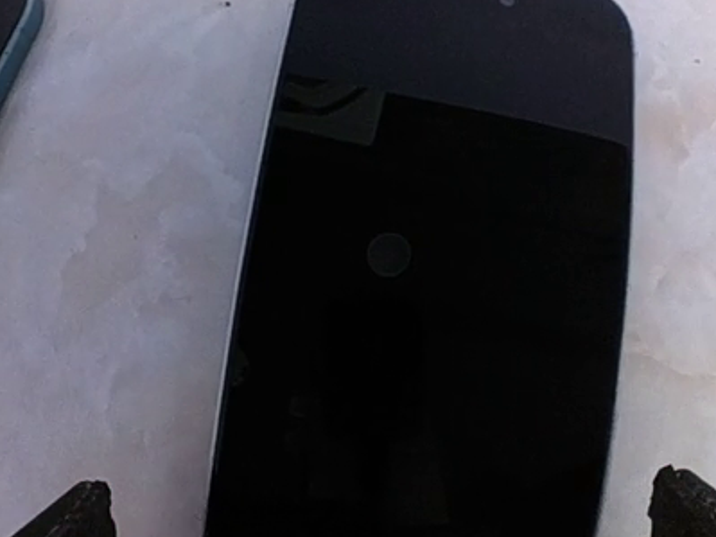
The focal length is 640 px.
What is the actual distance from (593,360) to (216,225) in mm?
75

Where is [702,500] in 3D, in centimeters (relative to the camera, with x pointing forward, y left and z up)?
(8.1, -5.1, -3.6)

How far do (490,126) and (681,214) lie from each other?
0.046 m

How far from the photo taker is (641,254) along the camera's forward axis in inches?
4.70

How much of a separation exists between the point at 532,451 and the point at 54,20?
137 millimetres

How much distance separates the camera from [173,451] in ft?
0.375

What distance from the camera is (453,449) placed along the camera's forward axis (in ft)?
0.349

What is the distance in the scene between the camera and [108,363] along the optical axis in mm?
117

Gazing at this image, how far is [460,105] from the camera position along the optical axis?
114mm

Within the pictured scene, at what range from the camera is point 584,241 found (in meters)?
0.110

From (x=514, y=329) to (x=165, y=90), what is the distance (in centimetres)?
8.4

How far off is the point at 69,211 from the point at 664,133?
127mm

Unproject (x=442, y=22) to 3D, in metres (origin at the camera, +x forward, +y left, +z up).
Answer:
(0.116, -0.016, 0.048)

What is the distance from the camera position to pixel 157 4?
128 mm

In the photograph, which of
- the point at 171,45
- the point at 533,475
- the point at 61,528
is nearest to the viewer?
the point at 61,528

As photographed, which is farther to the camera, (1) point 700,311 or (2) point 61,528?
(1) point 700,311

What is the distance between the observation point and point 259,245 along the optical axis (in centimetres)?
11.1

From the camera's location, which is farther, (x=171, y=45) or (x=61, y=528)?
(x=171, y=45)

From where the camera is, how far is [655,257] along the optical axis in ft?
0.392

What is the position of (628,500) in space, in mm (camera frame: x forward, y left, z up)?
(112, -53, -47)

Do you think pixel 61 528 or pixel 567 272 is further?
pixel 567 272

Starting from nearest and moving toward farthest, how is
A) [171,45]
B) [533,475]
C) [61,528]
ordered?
[61,528]
[533,475]
[171,45]

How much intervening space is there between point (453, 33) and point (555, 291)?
5.3 centimetres
